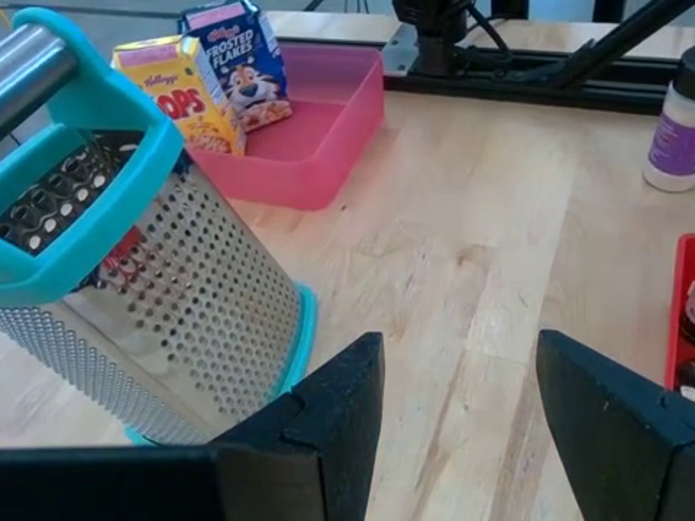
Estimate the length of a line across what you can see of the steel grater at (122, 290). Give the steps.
True size: about 12.6 cm
Edges: (62, 374), (204, 177)
Size in pixels = sqrt((204 - 62)^2 + (374 - 177)^2) = 243 px
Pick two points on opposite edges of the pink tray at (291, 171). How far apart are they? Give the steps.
True size: about 21.0 cm
Edges: (239, 199), (372, 50)
Size in pixels = sqrt((372 - 239)^2 + (199 - 50)^2) = 200 px
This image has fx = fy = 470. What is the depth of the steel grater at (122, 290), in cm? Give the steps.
Depth = focal length * true size / size in pixels = 470 * 12.6 / 243 = 24.4 cm
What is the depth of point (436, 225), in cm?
41.9
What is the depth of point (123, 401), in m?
0.264
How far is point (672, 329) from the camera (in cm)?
26.9
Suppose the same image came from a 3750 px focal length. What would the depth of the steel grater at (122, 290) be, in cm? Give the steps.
Depth = focal length * true size / size in pixels = 3750 * 12.6 / 243 = 194.4 cm
